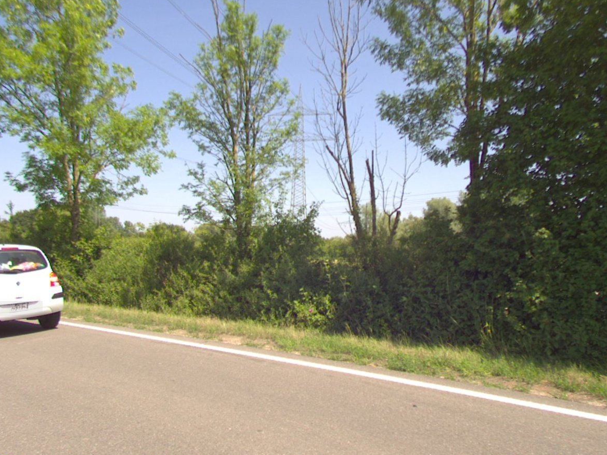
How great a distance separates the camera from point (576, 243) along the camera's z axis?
22.0 feet

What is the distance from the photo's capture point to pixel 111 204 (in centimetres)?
1424

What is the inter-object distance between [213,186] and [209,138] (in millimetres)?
1137

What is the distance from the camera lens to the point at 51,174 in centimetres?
1472

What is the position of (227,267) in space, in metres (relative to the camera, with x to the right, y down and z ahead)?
(-1.62, 0.82, 11.03)

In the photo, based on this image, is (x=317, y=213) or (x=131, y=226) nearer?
(x=317, y=213)

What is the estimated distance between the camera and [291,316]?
9.49 metres

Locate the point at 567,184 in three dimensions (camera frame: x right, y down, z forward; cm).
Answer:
(355, -57, 698)

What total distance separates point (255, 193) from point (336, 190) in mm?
1687

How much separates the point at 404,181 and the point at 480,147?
2804 mm

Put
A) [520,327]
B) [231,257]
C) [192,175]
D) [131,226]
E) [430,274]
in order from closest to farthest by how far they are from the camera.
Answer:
1. [520,327]
2. [430,274]
3. [231,257]
4. [192,175]
5. [131,226]

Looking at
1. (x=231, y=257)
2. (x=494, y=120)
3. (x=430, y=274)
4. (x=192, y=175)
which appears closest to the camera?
(x=494, y=120)

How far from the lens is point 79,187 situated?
16.6m

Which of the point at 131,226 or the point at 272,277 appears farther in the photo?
the point at 131,226

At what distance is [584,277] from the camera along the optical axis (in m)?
6.43

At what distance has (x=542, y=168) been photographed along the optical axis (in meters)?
7.27

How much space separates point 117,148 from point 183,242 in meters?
3.72

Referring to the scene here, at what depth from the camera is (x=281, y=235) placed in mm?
11677

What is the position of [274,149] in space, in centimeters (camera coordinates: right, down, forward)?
(-61, -162, 1113)

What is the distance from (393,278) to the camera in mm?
8551

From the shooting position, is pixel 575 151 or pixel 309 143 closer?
pixel 575 151

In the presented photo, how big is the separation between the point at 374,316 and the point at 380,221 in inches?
108

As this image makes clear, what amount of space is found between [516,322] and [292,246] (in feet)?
16.1
